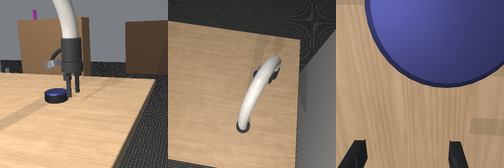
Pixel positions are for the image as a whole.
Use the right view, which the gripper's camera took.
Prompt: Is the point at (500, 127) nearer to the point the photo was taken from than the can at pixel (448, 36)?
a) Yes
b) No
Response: b

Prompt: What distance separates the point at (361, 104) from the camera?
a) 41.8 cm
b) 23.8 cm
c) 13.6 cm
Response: c

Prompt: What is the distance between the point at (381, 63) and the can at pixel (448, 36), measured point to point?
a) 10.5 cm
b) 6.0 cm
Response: b

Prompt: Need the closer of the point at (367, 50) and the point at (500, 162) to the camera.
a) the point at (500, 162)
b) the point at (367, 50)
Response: b

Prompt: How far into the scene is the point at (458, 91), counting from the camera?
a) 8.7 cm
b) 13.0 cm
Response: b

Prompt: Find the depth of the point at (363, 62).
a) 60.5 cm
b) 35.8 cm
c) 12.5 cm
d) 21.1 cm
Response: c

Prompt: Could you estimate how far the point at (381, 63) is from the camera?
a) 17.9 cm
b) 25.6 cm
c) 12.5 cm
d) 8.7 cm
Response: c

